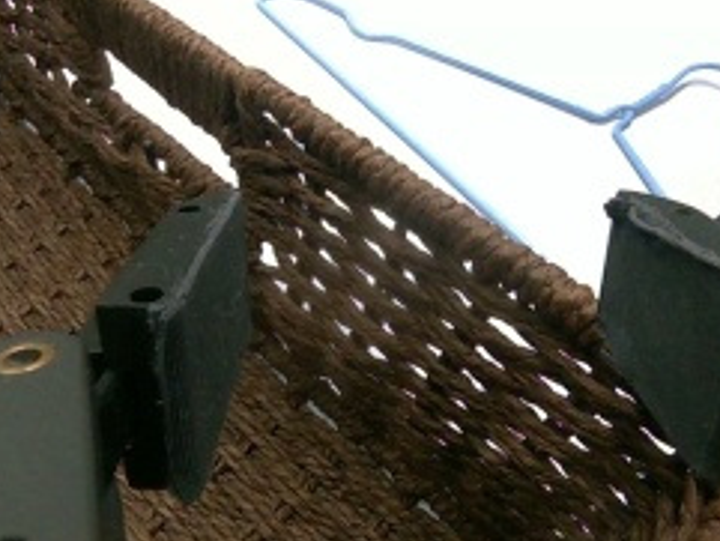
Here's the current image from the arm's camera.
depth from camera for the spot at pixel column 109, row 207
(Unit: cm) 28.4
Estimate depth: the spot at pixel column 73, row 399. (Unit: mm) 68
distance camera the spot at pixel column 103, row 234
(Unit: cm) 27.5
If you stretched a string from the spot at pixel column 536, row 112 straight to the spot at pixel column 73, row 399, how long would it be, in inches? 13.0
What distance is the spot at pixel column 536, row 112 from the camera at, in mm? 355
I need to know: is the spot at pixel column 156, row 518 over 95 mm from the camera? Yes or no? Yes
